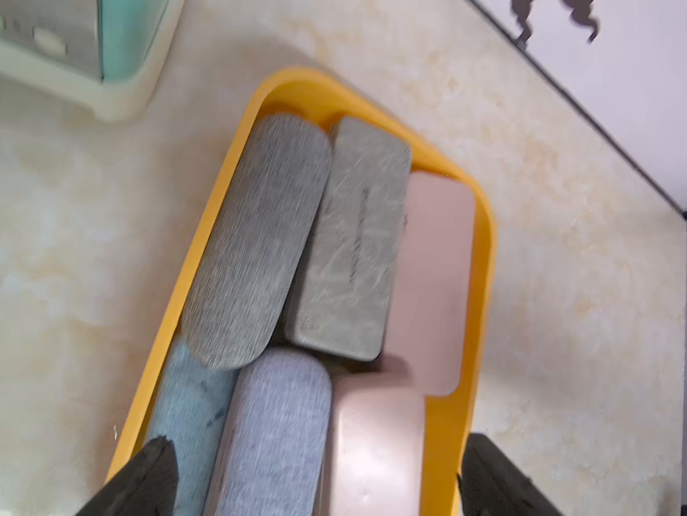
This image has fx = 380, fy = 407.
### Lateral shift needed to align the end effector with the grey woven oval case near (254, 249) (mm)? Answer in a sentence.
Taken left-right from the claw, the grey woven oval case near (254, 249) is located 34 millimeters to the left.

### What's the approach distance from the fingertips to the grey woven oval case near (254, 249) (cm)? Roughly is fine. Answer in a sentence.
The grey woven oval case near (254, 249) lies ahead of the gripper tips, along the gripper axis, by 14 centimeters.

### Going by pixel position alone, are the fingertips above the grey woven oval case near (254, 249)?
No.

